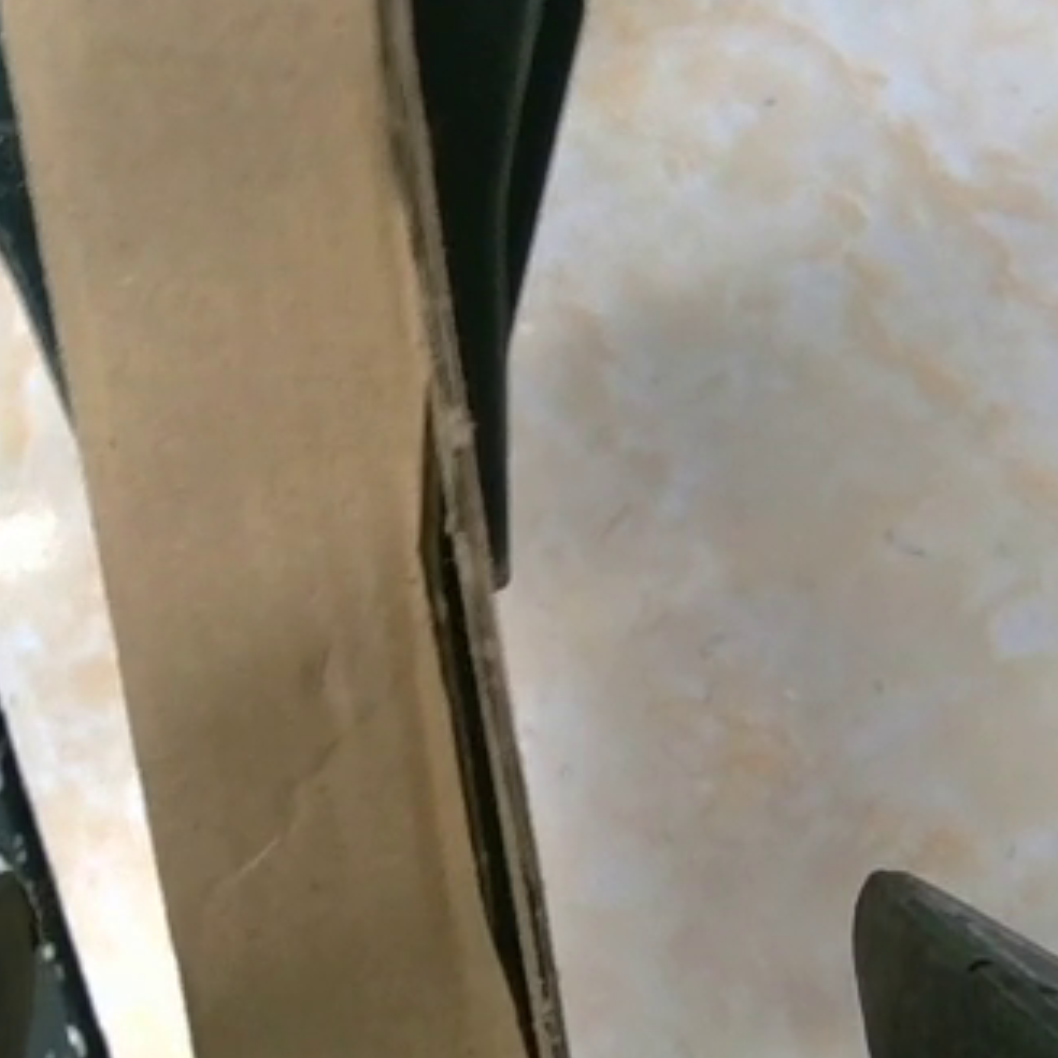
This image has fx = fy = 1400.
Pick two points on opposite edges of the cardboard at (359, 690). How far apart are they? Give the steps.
Real size ≈ 3.0 cm
Edges: (132, 727), (498, 669)
Size in pixels = √((498 - 132)² + (727 - 669)²) = 371 px
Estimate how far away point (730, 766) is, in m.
0.334
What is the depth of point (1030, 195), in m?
0.338
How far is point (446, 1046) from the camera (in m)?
0.115
